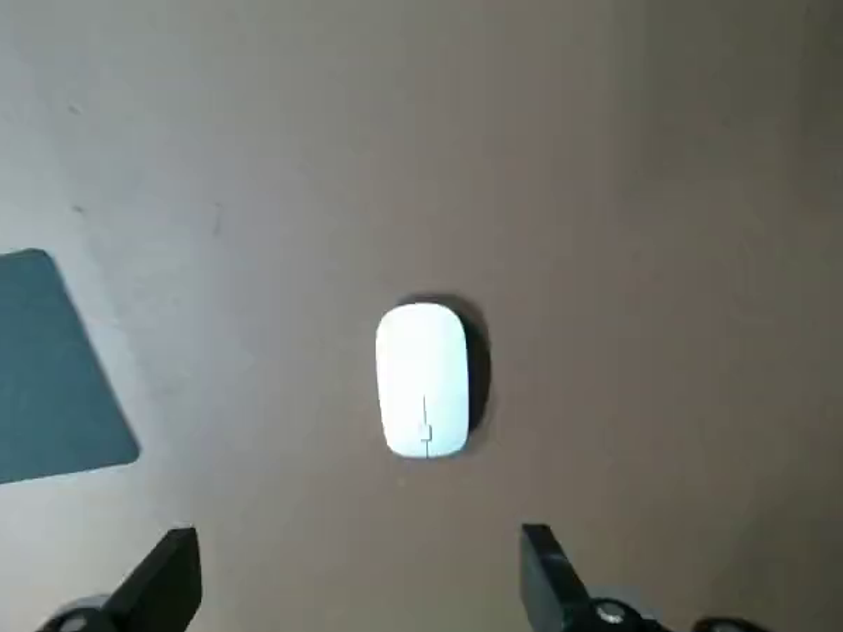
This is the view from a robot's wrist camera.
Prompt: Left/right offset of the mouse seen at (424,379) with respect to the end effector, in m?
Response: 0.027 m to the right

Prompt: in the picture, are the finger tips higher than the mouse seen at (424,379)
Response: no

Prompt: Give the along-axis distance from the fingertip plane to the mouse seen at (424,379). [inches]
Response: around 8.2 in

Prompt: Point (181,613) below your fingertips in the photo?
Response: yes

